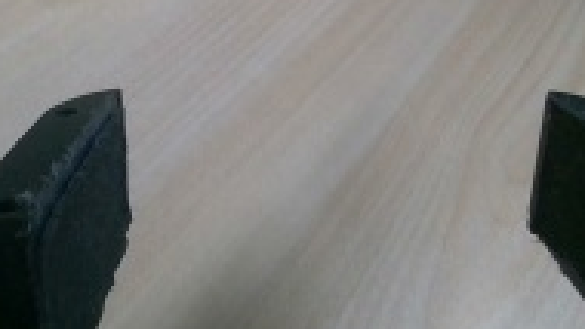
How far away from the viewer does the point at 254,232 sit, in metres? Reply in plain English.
Its depth is about 0.147 m.
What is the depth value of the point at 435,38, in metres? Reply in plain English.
It's about 0.194 m away.
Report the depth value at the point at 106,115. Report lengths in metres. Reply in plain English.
Approximately 0.091 m.
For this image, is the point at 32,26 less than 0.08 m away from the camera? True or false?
false
